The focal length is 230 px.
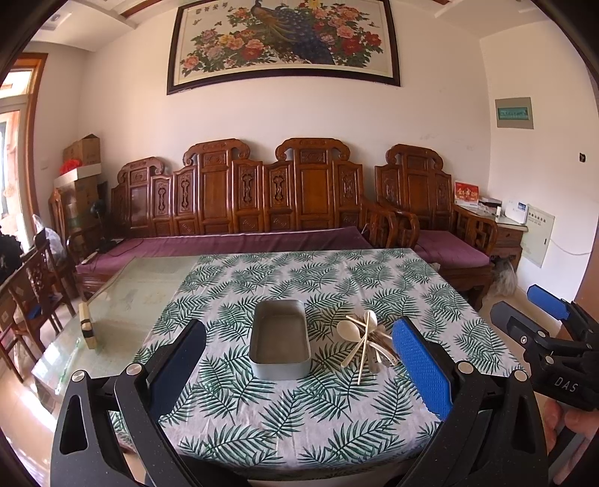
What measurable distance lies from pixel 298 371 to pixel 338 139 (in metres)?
1.516

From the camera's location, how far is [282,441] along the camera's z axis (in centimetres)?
28.4

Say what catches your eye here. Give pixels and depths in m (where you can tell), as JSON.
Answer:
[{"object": "small wooden block", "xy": [87, 325]}, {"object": "leaf-print tablecloth", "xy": [300, 412], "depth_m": 0.338}, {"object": "carved wooden sofa", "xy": [239, 210], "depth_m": 1.532}, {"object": "grey metal tin", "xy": [280, 347], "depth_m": 0.488}]

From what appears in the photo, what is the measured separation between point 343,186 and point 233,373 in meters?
1.387

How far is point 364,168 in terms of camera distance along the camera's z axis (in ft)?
5.076

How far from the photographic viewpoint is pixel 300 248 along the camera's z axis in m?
1.258

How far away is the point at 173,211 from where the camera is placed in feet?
4.987

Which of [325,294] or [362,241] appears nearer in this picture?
[325,294]

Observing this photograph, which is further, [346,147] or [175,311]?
[346,147]

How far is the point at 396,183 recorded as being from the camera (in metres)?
1.522

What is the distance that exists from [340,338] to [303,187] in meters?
1.200

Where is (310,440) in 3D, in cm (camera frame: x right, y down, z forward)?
(1.9, 30.1, 28.4)

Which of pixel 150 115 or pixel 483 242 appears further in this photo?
pixel 150 115

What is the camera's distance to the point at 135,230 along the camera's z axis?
1.525 meters

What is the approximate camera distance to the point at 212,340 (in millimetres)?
500

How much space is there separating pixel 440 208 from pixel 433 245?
52.5 centimetres

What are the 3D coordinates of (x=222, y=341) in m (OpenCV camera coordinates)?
(-0.183, 0.205, 0.500)

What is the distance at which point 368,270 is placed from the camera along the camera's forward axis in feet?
2.648
